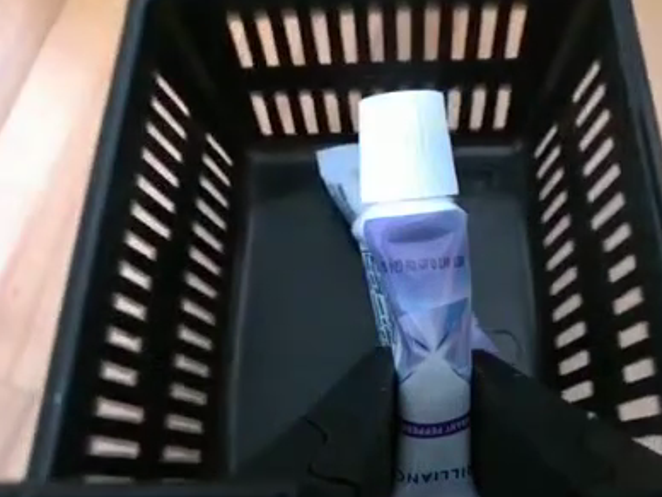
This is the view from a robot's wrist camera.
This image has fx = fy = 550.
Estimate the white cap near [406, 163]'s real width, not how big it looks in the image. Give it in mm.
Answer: 15 mm
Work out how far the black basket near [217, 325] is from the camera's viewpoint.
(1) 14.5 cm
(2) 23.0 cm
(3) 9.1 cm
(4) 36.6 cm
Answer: (1)
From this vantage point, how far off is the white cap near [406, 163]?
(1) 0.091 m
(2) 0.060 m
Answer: (1)
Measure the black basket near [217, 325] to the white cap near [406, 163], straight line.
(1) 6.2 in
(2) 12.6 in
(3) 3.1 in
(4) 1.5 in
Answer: (3)
